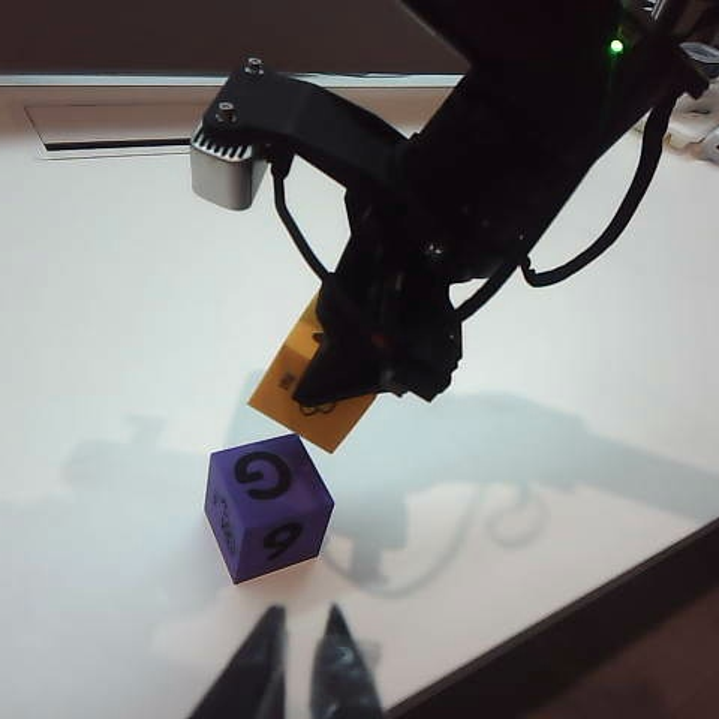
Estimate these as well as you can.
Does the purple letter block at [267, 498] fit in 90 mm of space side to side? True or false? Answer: True.
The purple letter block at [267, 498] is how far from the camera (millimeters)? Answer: 343 mm.
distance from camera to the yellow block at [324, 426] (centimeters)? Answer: Roughly 33.5 cm from the viewpoint.
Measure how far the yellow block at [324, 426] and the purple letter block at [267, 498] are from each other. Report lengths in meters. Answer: The distance is about 0.048 m.
